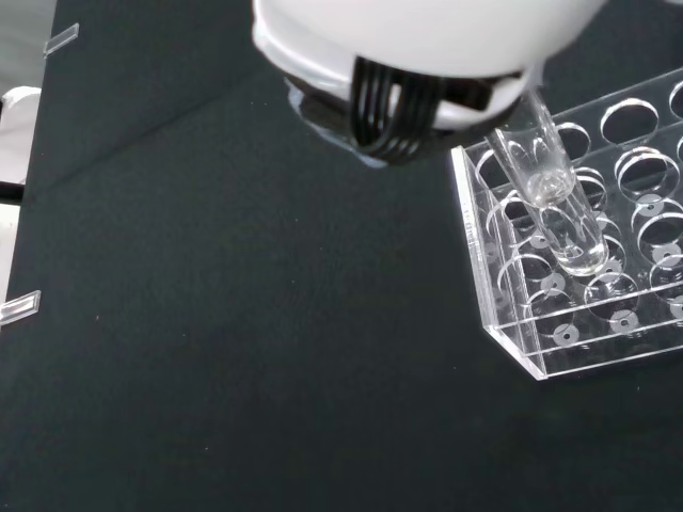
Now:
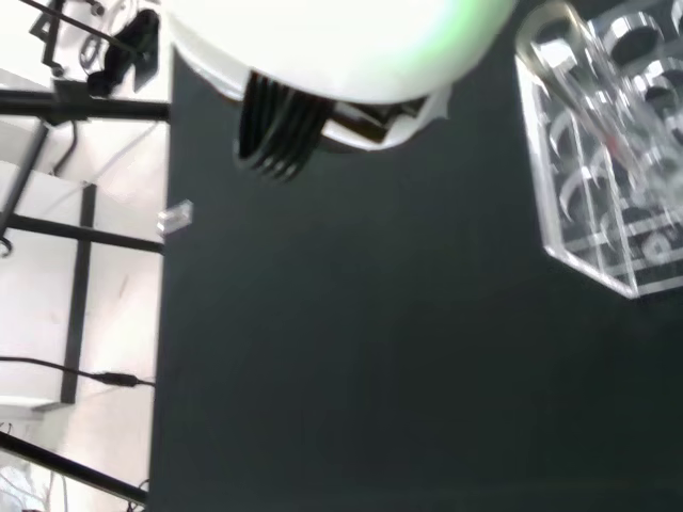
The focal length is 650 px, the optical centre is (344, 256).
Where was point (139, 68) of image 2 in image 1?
out of view
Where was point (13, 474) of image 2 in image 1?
out of view
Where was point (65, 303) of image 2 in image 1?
out of view
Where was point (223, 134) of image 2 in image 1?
[86, 219]
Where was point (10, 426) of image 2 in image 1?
out of view
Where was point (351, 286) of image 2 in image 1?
[230, 387]
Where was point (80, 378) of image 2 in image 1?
out of view
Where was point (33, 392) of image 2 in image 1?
out of view
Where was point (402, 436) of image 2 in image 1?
out of view
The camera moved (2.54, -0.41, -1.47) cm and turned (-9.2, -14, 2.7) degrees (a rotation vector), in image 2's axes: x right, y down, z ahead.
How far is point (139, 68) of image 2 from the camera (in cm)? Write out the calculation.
Same point in image 1: out of view, so can't triangulate
Depth: about 217.9 cm
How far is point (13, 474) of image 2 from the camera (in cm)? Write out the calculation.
Same point in image 1: out of view, so can't triangulate
Depth: about 220.8 cm
